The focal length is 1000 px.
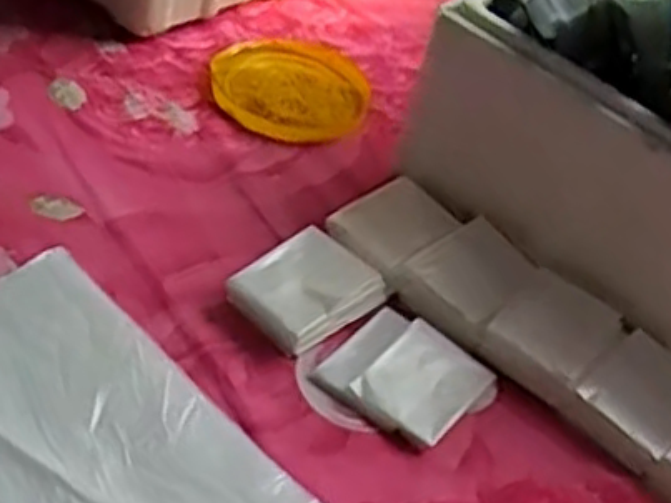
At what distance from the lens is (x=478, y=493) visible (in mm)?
581

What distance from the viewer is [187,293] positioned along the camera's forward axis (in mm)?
660

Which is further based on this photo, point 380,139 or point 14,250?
point 380,139

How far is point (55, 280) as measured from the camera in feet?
2.071

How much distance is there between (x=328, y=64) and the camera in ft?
2.946

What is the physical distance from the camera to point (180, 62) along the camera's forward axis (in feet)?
2.798

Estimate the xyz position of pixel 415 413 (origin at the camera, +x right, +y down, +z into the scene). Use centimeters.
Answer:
(4.8, 9.8, 60.8)

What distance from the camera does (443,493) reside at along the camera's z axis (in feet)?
1.889

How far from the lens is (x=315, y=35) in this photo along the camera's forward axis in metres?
0.933

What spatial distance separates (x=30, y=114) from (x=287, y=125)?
205 millimetres

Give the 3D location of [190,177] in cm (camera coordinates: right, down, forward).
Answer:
(-10.9, -5.6, 74.8)

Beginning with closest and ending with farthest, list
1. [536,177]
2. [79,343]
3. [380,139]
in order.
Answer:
[79,343] < [536,177] < [380,139]

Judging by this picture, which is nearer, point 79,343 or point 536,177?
point 79,343

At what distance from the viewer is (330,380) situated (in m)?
0.618

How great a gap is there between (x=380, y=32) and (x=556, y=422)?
0.461m

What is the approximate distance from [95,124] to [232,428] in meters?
0.321

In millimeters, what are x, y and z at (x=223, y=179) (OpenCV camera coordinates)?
(-84, -54, 748)

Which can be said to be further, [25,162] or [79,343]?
[25,162]

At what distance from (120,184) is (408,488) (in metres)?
0.319

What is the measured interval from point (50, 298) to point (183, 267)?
0.315ft

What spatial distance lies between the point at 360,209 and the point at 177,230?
0.132m

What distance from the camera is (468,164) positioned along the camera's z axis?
2.485ft

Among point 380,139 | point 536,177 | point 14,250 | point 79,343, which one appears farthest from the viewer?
point 380,139
